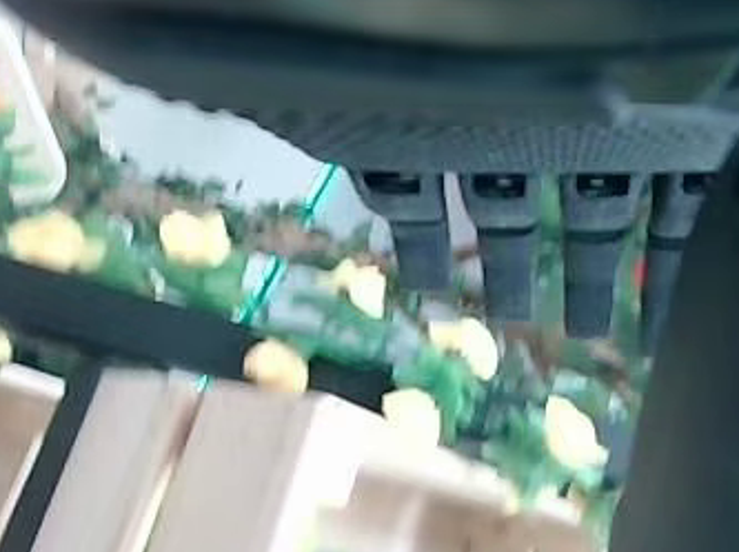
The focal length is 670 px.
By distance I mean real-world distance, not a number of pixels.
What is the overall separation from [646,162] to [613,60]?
30 millimetres

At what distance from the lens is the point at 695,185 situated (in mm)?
104

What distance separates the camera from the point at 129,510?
0.281 m

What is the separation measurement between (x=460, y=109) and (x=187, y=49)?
22 mm

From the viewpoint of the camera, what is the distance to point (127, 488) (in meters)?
0.288

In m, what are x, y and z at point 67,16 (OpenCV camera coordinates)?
(-0.021, -0.019, 0.061)

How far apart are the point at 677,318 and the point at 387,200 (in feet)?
0.255

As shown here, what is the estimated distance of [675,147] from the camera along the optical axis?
0.071 metres

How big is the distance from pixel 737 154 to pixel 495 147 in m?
0.031

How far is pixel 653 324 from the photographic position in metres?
0.137

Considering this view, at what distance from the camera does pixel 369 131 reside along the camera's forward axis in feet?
0.257

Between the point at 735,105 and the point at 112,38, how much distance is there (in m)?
0.049

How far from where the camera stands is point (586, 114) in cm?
6.0

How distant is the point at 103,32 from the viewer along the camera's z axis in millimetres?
61

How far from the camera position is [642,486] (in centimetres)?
6.7

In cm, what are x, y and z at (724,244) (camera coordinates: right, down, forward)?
(3.0, -0.3, 5.5)

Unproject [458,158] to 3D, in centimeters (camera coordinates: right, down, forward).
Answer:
(1.1, -1.4, 8.6)
